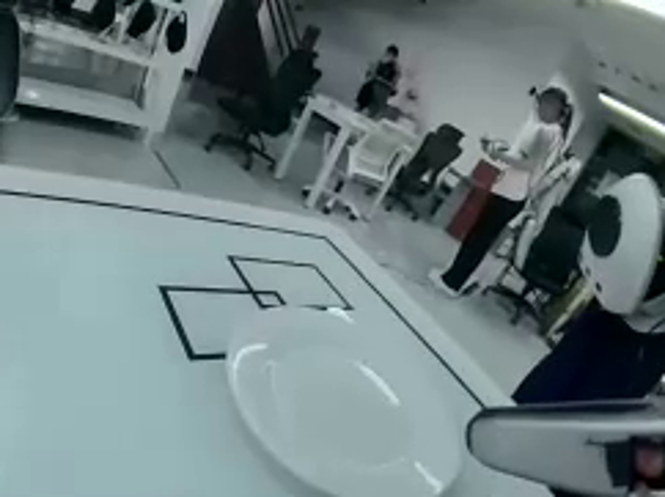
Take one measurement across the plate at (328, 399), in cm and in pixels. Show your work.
True size ≈ 15.0 cm
Opposite edges: (238, 329), (446, 487)
Size in the image = √((446 - 238)² + (487 - 329)²) = 261 px
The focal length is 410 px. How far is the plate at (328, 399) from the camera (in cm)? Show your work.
Depth = focal length × true size / size in the image = 410 × 15.0 / 261 = 23.6 cm
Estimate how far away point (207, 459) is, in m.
0.175
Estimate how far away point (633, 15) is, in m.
2.613
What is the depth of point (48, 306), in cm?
20.4
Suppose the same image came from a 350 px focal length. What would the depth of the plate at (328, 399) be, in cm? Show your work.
Depth = focal length × true size / size in the image = 350 × 15.0 / 261 = 20.1 cm
